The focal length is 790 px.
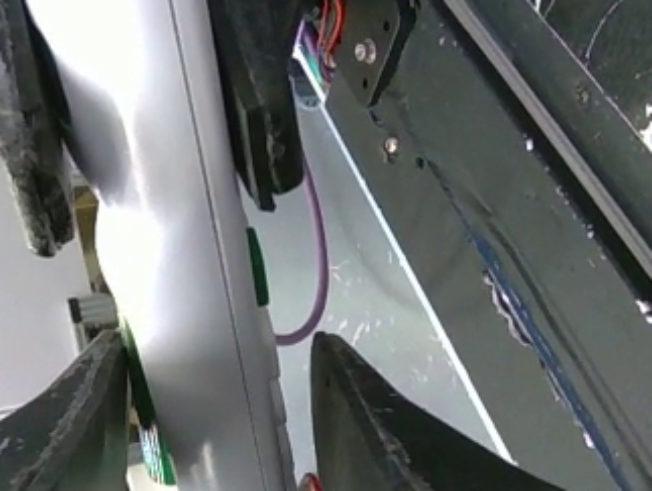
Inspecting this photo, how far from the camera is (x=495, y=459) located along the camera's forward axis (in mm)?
87

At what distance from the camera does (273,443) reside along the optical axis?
11.7cm

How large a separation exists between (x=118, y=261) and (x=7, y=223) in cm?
253.5

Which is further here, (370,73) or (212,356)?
(370,73)

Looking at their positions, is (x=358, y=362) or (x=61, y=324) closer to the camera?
(x=358, y=362)

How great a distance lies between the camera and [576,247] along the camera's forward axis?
0.340 m

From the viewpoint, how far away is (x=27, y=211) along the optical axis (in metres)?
0.084

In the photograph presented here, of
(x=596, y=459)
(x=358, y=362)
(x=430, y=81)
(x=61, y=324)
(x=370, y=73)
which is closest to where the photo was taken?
(x=358, y=362)

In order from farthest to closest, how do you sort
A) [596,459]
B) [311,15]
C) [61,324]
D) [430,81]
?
[61,324] → [311,15] → [430,81] → [596,459]

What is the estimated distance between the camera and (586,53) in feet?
1.051

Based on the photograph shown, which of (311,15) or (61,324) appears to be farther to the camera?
(61,324)

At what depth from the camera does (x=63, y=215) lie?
0.289ft

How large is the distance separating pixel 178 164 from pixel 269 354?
0.034 m

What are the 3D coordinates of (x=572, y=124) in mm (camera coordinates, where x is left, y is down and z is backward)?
(-100, -50, -336)

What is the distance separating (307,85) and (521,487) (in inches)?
19.25

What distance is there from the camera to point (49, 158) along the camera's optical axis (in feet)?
0.279

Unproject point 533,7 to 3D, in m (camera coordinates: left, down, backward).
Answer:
(-0.087, -0.100, -0.343)

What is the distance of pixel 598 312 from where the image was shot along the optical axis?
1.095ft

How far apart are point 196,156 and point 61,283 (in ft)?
8.005

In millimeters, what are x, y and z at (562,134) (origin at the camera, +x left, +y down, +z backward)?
(-98, -46, -342)

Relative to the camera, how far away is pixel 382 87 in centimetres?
45.5

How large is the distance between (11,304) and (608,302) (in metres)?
2.254
